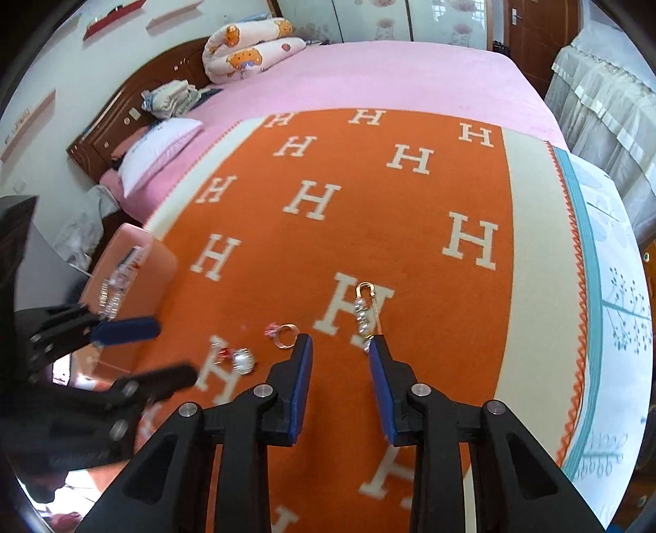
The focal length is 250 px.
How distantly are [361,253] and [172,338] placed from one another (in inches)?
7.28

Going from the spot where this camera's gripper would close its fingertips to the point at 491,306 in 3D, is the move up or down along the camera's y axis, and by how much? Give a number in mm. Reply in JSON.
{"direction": "up", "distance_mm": 20}

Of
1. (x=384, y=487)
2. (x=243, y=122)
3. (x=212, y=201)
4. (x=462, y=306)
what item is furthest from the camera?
(x=243, y=122)

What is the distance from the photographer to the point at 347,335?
16.3cm

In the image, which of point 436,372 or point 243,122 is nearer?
point 436,372

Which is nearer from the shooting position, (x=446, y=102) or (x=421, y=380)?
(x=421, y=380)

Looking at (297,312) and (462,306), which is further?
(297,312)

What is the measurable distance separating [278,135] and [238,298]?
0.837 feet

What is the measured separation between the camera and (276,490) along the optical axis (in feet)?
0.40

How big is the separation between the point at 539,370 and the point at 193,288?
0.29m

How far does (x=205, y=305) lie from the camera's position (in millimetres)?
198

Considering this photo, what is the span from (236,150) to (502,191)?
358 mm

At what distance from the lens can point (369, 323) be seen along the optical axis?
164 mm

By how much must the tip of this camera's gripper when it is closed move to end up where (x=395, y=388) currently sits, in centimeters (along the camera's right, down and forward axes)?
(1.8, 0.1, -4.8)

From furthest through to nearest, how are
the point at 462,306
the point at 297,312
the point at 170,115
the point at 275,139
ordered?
the point at 170,115
the point at 275,139
the point at 297,312
the point at 462,306

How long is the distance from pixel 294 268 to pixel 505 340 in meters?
0.16

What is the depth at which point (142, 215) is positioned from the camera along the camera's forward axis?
79.8 centimetres

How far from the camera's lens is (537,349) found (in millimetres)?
128

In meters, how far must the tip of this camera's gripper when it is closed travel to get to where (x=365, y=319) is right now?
0.04

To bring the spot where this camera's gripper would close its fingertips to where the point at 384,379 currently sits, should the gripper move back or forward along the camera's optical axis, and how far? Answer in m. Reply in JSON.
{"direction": "back", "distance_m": 0.041}

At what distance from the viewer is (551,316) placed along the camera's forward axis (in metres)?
0.14

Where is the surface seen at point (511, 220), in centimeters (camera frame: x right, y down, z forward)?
(14.9, -5.4, 17.6)

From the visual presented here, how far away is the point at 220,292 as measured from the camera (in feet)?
0.66

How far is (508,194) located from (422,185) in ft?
0.29

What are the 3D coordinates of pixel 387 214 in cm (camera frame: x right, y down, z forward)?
(4.0, -5.7, 20.3)

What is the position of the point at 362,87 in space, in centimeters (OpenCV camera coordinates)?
(7.3, -62.7, 63.0)

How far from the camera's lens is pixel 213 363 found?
17.1 centimetres
